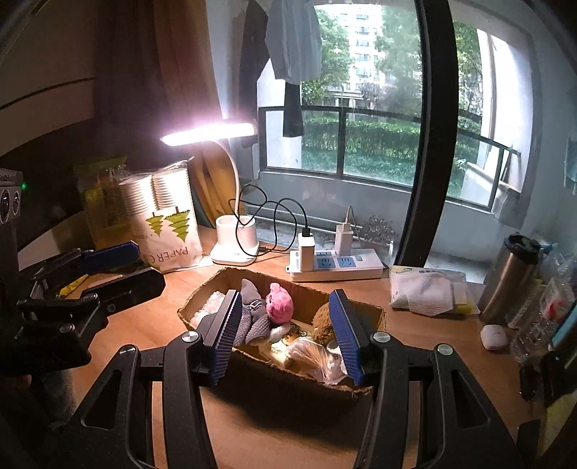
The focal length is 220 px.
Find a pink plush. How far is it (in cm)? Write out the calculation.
Location: (279, 305)
Endpoints: (279, 284), (279, 325)
Size in pixels = 325 - 284 = 41 px
Real size: about 5.7 cm
Depth = focal length * real size / size in pixels = 220 * 5.7 / 41 = 30.6 cm
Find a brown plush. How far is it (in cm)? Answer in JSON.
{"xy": [323, 321], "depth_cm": 25.0}
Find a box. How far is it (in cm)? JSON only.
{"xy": [202, 303], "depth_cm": 31.1}
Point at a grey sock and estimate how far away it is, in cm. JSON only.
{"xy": [252, 317], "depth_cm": 28.7}
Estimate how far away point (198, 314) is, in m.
0.286
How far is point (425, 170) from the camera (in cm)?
38.6
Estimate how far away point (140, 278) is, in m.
0.107
